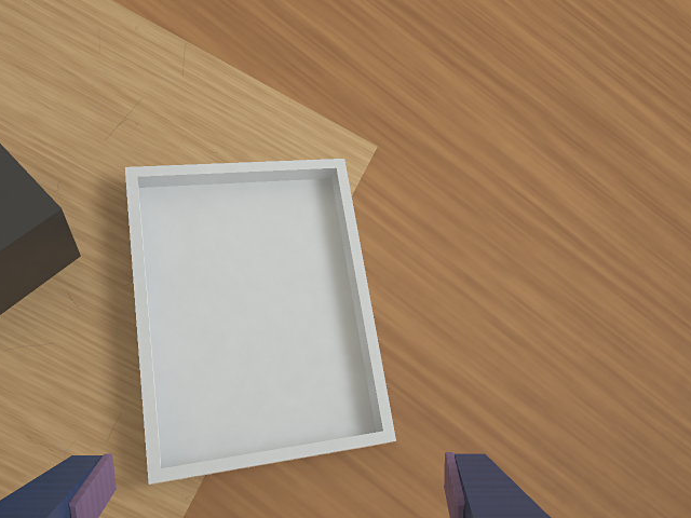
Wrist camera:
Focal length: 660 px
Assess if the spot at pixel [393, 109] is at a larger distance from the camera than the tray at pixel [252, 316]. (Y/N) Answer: Y.
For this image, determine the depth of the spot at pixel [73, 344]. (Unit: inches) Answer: Approximately 9.3 inches.
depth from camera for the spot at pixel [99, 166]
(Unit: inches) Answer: Approximately 10.2 inches.
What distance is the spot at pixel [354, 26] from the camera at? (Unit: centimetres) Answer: Approximately 31.3 centimetres.
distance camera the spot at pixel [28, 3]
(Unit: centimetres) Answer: Approximately 27.6 centimetres.
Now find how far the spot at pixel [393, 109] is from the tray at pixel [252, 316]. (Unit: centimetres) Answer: Approximately 11.9 centimetres.
